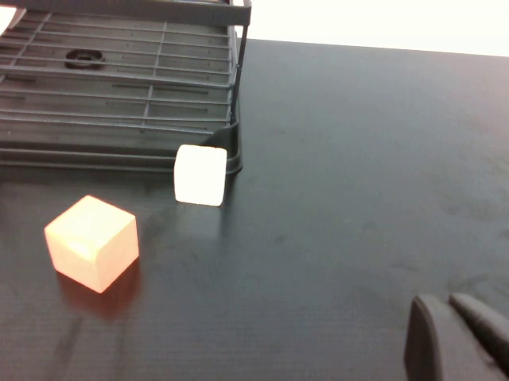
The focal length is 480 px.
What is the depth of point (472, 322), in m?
0.100
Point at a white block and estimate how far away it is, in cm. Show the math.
Pixel: (200, 166)
Edges: (197, 203), (202, 146)
Size in the image = √((202 - 197)² + (203 - 146)²) = 57 px
True size ≈ 4.3 cm
Distance from the camera = focal length × true size / size in the image = 480 × 4.3 / 57 = 36.2 cm
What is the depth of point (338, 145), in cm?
43.5
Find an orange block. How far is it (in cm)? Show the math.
Pixel: (92, 238)
Edges: (61, 272), (123, 210)
Size in the image = √((123 - 61)² + (272 - 210)²) = 88 px
True size ≈ 5.2 cm
Distance from the camera = focal length × true size / size in the image = 480 × 5.2 / 88 = 28.4 cm
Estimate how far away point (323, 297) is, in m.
0.307
